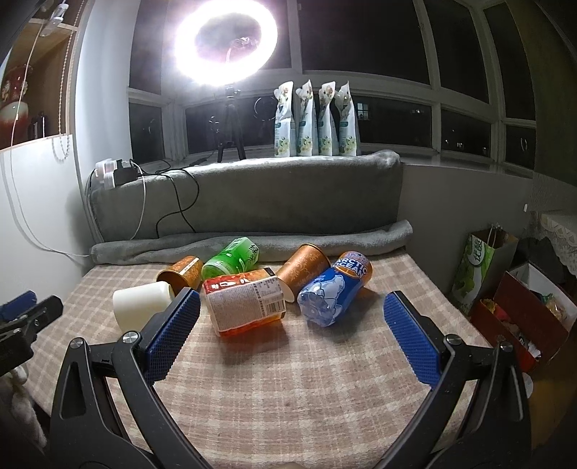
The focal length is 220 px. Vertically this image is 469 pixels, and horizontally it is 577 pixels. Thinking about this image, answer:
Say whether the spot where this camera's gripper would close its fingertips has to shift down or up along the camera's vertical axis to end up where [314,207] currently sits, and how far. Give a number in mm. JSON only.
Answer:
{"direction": "up", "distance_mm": 80}

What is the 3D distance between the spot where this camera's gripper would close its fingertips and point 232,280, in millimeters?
162

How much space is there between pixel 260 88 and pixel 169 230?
92.5 cm

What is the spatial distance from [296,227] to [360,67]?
1.11 m

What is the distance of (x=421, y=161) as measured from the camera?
1.18 meters

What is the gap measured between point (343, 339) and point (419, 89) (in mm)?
1424

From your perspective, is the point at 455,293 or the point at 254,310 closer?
the point at 254,310

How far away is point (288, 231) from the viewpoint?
489 mm

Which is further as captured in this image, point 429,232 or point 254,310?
point 429,232

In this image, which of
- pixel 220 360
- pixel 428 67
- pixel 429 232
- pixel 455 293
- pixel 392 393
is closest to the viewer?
pixel 392 393

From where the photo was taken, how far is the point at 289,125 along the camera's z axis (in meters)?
0.56

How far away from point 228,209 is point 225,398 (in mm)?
368

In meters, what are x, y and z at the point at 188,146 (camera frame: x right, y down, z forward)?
(-0.592, -0.479, 1.144)

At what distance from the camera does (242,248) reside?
40.4 cm

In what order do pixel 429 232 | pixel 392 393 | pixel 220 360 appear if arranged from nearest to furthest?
pixel 392 393, pixel 220 360, pixel 429 232

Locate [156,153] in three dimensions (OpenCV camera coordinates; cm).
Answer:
(-72.8, -41.0, 100.3)

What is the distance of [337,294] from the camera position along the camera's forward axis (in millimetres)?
269

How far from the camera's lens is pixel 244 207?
18.34 inches

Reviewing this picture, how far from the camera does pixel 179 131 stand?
1.05 metres

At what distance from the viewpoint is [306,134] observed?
22.76 inches

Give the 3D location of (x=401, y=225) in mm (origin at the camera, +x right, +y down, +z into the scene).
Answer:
(244, -6, 441)

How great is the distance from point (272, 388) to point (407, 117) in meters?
1.45

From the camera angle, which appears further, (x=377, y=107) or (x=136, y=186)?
(x=377, y=107)

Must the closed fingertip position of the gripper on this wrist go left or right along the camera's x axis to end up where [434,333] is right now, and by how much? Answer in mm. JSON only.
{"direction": "right", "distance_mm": 56}

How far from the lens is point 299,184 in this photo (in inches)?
17.76

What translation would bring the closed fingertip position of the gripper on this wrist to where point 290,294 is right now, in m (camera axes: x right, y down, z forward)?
(-0.001, 0.063, 0.195)

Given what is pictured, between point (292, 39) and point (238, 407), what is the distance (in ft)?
4.61
